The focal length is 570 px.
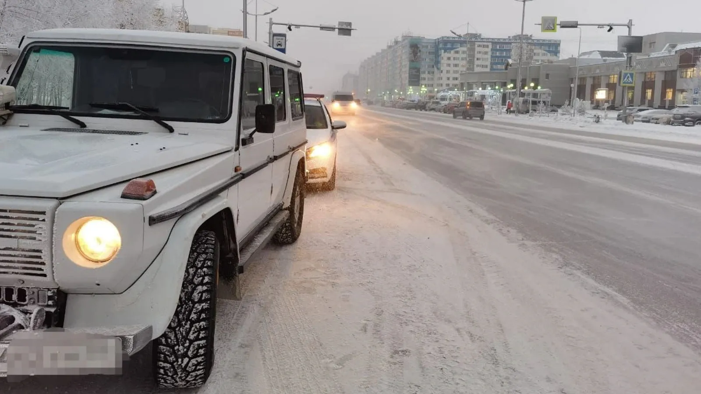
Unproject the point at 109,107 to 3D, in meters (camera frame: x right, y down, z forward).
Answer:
(-1.65, -0.61, 3.91)

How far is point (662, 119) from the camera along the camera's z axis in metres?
41.2

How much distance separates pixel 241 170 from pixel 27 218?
165 centimetres

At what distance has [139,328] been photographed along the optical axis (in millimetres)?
2564

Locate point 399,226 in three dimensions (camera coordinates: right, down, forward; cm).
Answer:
(62, 38, 722)

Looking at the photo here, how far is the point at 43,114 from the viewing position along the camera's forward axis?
394cm

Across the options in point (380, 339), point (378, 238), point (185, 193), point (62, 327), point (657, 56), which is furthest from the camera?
point (657, 56)

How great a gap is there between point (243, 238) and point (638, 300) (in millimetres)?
3227

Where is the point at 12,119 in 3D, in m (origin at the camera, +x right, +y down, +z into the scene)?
(-2.33, -0.53, 3.93)

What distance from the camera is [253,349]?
364cm

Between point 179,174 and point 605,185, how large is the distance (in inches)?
380

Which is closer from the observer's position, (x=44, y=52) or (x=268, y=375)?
(x=268, y=375)

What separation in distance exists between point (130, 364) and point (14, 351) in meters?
1.07

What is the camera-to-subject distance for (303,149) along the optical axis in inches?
258

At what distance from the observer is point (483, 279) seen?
16.9 feet

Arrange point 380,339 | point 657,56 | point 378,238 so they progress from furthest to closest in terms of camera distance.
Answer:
1. point 657,56
2. point 378,238
3. point 380,339

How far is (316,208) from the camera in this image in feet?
27.6

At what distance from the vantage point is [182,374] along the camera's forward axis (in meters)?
2.94

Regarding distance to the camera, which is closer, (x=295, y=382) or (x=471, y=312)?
(x=295, y=382)

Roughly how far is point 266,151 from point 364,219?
3249mm

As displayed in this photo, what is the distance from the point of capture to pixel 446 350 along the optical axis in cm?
369

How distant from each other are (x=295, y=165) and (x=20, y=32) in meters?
12.8

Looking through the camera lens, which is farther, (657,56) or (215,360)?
(657,56)
